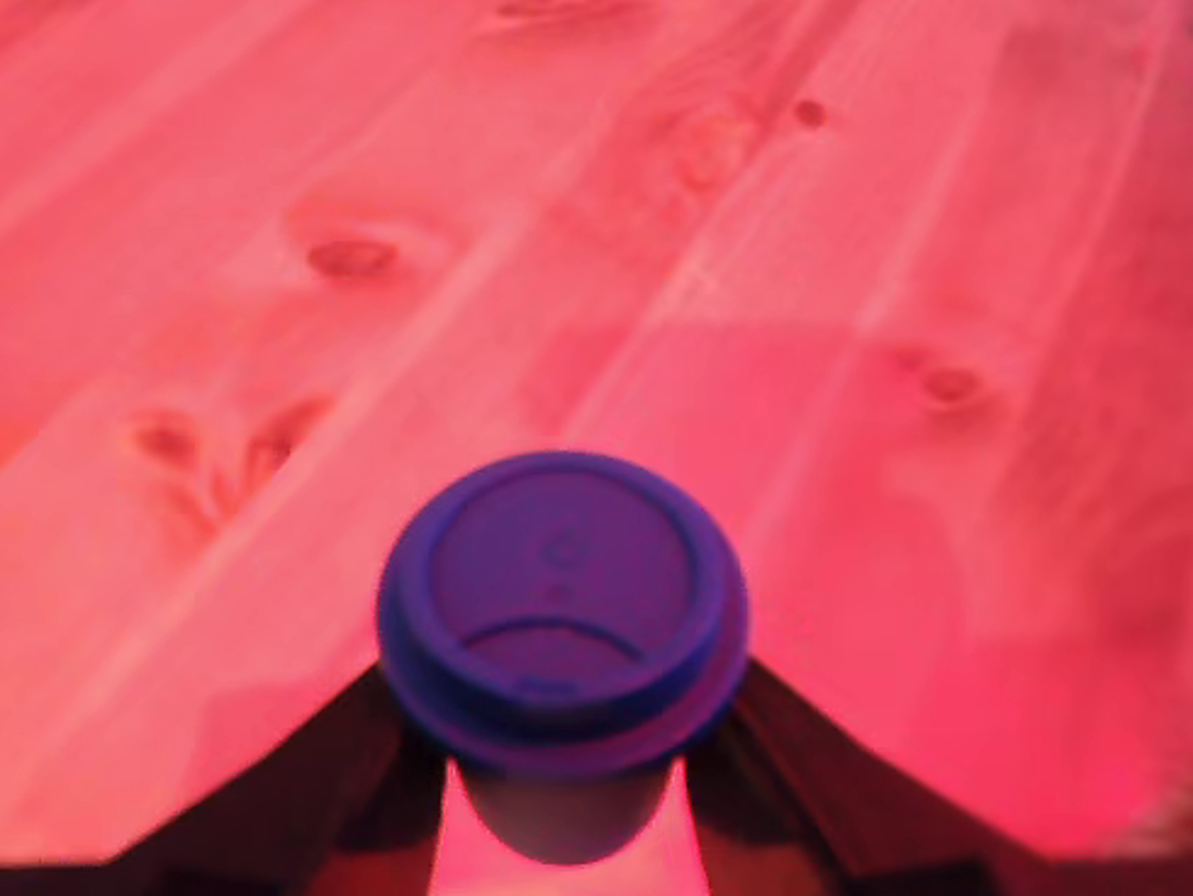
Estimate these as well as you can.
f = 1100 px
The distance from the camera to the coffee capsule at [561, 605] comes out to 10 centimeters.
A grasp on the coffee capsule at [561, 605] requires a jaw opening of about 3 centimeters.
